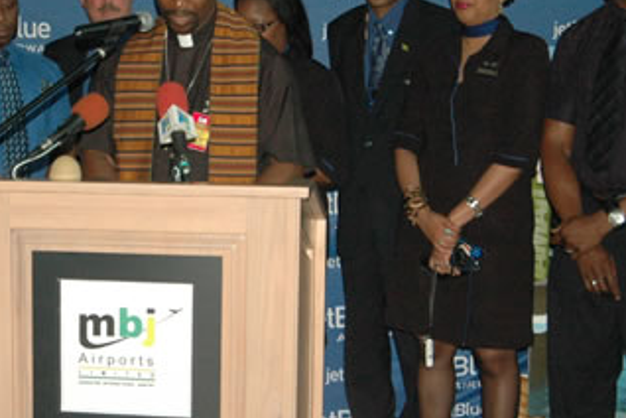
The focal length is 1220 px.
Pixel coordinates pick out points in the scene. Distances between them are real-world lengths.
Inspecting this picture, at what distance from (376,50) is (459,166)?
0.72m

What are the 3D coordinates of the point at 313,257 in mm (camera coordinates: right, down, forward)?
(1, 119, 3017)

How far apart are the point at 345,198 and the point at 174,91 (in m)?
2.18

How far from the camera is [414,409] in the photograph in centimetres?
478

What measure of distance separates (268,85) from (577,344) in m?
1.48

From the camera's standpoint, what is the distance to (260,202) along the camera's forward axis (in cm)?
259

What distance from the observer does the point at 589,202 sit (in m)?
3.99

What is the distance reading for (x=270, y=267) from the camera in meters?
2.61

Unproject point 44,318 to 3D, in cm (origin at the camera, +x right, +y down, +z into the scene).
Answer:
(-59, 24, 265)

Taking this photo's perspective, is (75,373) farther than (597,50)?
No

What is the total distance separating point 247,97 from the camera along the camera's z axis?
3105mm

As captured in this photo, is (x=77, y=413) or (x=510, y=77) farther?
(x=510, y=77)

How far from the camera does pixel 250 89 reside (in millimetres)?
3110

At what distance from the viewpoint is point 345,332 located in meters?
4.88

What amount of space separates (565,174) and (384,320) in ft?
3.37

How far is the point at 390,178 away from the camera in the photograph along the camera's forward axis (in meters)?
4.56

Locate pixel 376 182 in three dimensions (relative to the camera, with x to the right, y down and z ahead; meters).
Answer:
(0.24, -0.10, 4.59)

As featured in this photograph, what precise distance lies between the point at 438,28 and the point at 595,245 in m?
1.07

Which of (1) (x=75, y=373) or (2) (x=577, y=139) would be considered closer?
(1) (x=75, y=373)

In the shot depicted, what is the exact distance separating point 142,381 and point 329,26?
8.46 feet

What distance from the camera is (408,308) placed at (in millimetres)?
4282
